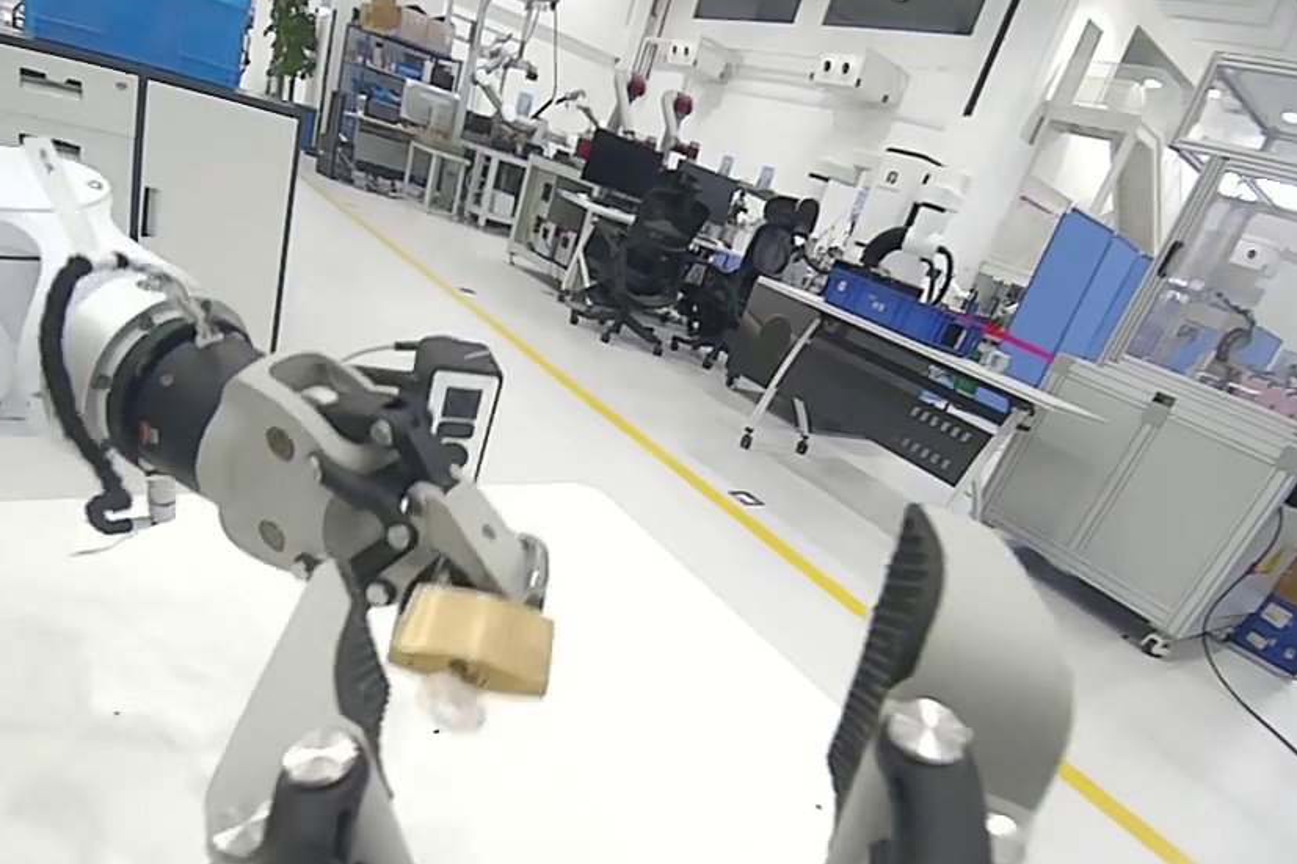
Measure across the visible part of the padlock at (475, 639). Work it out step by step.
Physical span ≈ 2.7 cm
Edge pixels: (463, 683), (489, 592)
Span in the image = √((489 − 463)² + (683 − 592)²) = 95 px
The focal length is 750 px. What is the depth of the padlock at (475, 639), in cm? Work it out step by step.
Depth = focal length × physical span ÷ span in the image = 750 × 2.7 ÷ 95 = 21.3 cm
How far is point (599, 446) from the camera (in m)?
3.225
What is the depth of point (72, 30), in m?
1.777
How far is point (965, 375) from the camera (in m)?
2.891
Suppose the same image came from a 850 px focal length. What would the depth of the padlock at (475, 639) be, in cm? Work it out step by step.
Depth = focal length × physical span ÷ span in the image = 850 × 2.7 ÷ 95 = 24.2 cm
